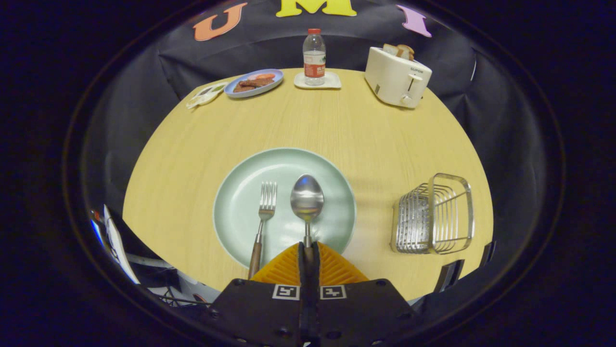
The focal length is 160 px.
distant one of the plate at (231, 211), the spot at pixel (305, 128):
the spot at pixel (305, 128)
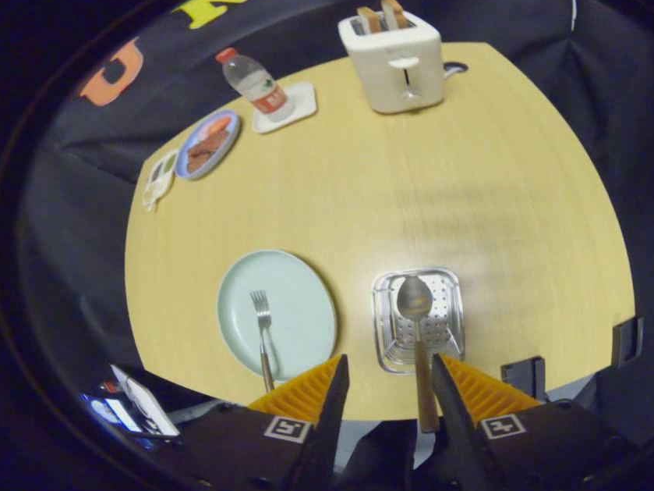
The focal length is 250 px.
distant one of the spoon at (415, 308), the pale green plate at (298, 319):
the pale green plate
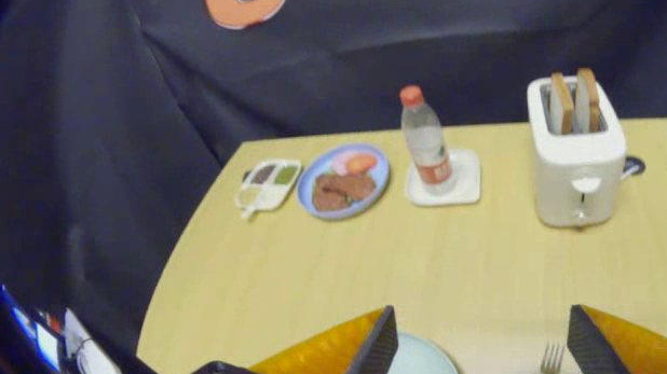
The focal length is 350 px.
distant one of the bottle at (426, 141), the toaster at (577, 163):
the bottle
